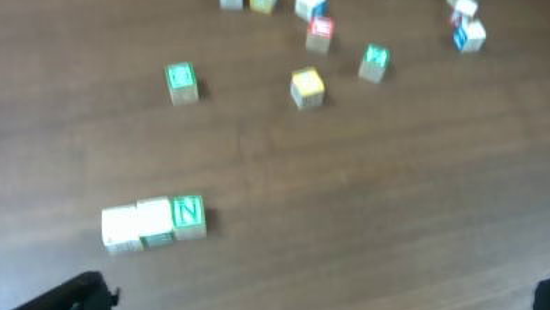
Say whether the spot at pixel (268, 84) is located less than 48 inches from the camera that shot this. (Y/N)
Y.
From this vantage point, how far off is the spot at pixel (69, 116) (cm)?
It's about 52.8 centimetres away.
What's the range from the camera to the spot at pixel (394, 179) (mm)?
The spot at pixel (394, 179) sits about 504 millimetres away.
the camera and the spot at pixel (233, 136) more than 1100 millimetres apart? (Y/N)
N.
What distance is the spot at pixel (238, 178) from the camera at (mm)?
I'd say 498 millimetres.
